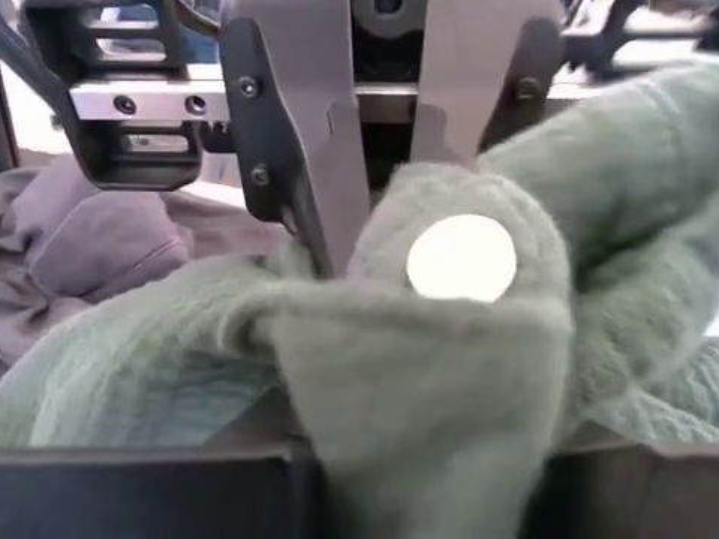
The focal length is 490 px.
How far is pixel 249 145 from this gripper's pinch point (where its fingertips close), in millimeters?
58

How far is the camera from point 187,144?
0.443 feet

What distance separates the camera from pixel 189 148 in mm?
136

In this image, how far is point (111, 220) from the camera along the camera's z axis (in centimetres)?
30.6

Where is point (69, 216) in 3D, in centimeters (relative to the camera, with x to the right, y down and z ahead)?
(-18.5, -3.4, 30.0)

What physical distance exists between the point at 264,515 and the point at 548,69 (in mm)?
104

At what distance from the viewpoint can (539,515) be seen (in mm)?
55

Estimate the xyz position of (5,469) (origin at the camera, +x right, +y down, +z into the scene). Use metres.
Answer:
(-0.026, 0.015, 0.034)

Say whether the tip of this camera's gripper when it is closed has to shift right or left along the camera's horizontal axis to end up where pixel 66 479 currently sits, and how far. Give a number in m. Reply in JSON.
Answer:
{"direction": "left", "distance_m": 0.027}

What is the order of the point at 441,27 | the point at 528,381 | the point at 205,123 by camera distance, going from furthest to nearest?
the point at 205,123 > the point at 441,27 > the point at 528,381

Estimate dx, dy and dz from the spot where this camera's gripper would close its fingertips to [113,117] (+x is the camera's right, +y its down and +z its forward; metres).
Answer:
(-0.072, -0.060, 0.019)

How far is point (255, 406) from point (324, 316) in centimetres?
1.9

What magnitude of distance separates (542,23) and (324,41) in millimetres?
45

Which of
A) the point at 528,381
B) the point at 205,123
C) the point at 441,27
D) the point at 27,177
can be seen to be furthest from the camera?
the point at 27,177

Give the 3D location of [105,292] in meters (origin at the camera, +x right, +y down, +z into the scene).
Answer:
(-0.169, 0.015, 0.315)

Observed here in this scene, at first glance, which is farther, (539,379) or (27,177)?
(27,177)

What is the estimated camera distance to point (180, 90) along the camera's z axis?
12.2 cm

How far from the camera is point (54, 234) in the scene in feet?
0.981

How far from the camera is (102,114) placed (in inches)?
5.03

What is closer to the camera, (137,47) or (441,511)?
(441,511)

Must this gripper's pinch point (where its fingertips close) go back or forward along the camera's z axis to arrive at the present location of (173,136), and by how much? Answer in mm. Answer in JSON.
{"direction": "forward", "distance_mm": 24}

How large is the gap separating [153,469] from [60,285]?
1.089 ft

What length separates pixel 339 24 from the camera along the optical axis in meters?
0.099

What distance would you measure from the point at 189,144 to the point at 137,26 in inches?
1.24

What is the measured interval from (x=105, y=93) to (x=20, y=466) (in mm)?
116

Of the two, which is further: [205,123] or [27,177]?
[27,177]

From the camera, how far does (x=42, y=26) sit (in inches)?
4.53
